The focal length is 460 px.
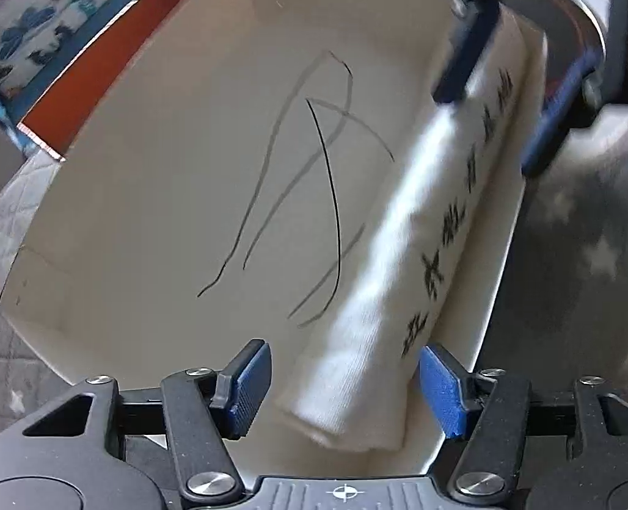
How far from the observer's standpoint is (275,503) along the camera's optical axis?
57 mm

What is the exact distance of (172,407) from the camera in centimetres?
8.3

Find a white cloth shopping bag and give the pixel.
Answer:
[408,269]

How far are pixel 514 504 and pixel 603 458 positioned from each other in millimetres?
16

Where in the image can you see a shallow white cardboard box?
[164,178]

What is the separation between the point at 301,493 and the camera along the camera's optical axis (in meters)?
0.059

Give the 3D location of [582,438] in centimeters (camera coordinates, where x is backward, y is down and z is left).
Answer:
(-6.4, 3.2, -4.5)

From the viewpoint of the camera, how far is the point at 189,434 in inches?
2.91

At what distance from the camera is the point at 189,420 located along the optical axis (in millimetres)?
78

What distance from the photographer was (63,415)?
78 mm

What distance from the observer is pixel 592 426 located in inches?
2.63

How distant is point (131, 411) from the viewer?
87 mm

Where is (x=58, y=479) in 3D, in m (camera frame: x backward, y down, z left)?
(-0.055, 0.033, 0.038)
